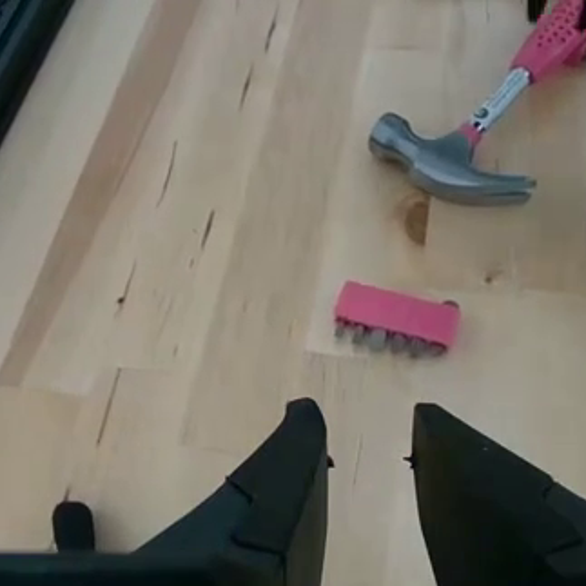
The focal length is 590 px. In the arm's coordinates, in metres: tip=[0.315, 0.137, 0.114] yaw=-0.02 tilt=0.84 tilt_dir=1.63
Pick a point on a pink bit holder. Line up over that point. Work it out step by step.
Pink bit holder: at (396, 322)
Spot straight below the gripper: (380, 537)
Error right in the image ≈ 0.010 m
Error up in the image ≈ 0.083 m
Image right, in the arm's axes = (cos(yaw), sin(yaw)) = (cos(-0.02), sin(-0.02)) = (1.000, -0.020)
Image up, in the arm's axes = (-sin(yaw), cos(yaw)) = (0.020, 1.000)
Move = error right × image right + error up × image up = 0.010 × (1.000, -0.020) + 0.083 × (0.020, 1.000) = (0.012, 0.083) m
Goal = tip + move = (0.315, 0.137) + (0.012, 0.083) = (0.327, 0.220) m
Distance to move = √(0.012² + 0.083²) = 0.084 m
Lined up to begin with (within 0.02 m)? 0.084 ≥ 0.02, so no
